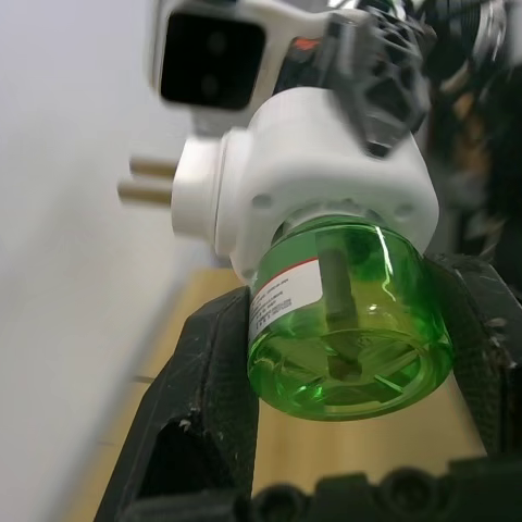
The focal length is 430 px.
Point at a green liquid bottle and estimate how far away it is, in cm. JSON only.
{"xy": [350, 343], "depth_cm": 7.9}
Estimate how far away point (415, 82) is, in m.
0.115
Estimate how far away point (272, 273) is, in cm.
8.9
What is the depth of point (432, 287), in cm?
9.0
